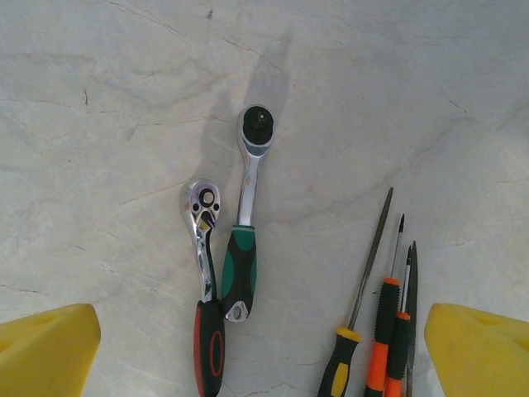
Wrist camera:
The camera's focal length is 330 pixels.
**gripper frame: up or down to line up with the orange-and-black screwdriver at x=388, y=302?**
The gripper should go down.

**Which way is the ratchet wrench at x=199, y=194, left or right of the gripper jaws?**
Left, judging by the image.

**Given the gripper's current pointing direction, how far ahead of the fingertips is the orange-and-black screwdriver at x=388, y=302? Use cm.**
About 11.1 cm, forward only.

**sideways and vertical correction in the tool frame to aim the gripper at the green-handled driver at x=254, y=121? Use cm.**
It's 0.4 cm left and 2.1 cm up.

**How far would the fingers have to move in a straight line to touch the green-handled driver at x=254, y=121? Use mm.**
164 mm away.

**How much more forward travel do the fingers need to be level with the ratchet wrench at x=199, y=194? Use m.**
0.128 m more.

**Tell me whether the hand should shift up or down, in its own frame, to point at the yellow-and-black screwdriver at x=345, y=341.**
You'd move down.

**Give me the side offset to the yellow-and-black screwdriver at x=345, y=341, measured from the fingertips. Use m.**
Maybe 0.061 m right.

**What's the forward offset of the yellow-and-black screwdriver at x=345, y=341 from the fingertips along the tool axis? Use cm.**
Something like 9.4 cm.

